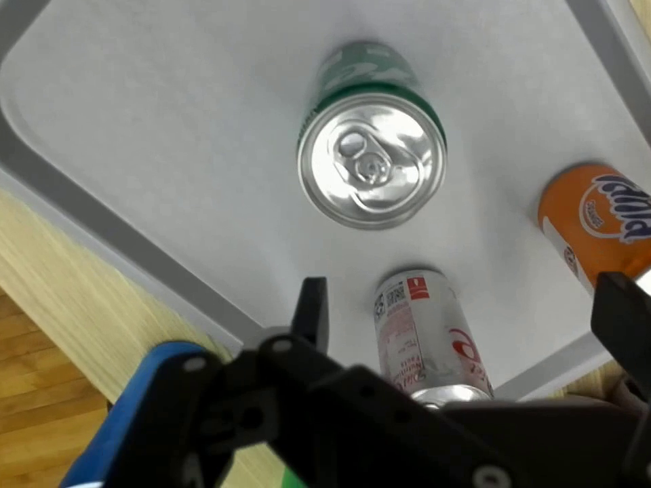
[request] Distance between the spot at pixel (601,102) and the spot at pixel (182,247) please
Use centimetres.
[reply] About 26.2cm.
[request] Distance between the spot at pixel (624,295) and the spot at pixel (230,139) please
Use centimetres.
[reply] About 21.5cm.
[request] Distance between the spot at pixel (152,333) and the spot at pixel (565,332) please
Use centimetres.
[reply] About 29.6cm.
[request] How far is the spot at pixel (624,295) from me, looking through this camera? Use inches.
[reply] About 5.2in.
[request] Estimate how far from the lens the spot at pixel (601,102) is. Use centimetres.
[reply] About 26.5cm.
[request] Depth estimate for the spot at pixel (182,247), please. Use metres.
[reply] About 0.318m.
